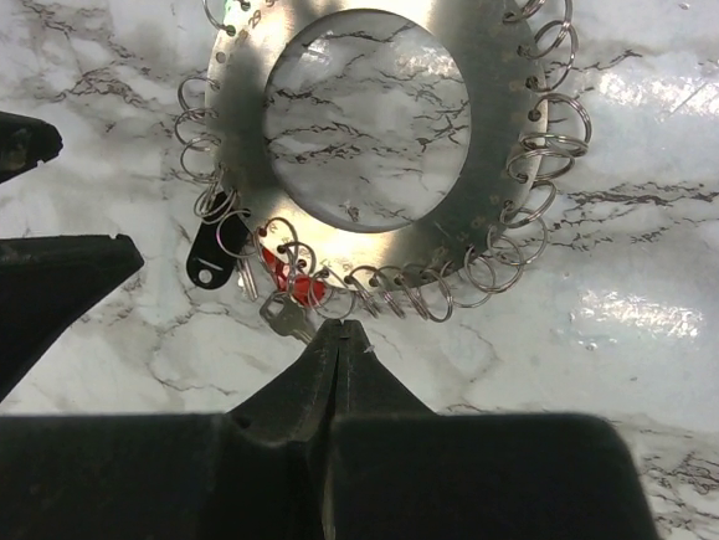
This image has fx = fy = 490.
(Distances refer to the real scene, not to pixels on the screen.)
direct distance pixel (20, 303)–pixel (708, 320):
224 millimeters
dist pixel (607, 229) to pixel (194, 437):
184 millimeters
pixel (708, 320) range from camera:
180 millimeters
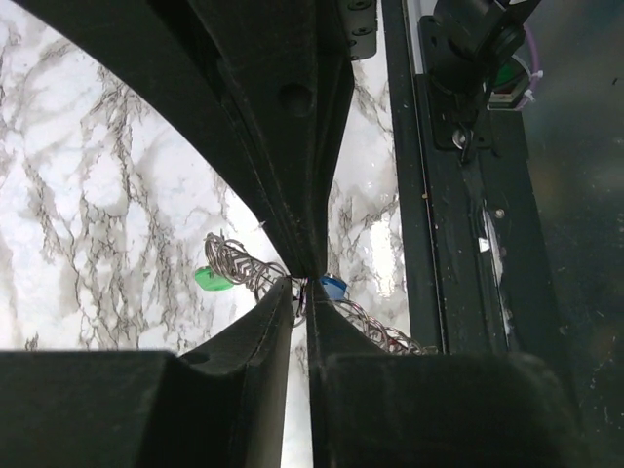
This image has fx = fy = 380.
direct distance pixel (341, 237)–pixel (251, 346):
341 millimeters
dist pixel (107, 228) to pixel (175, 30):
393 millimeters
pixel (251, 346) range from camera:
82 millimeters
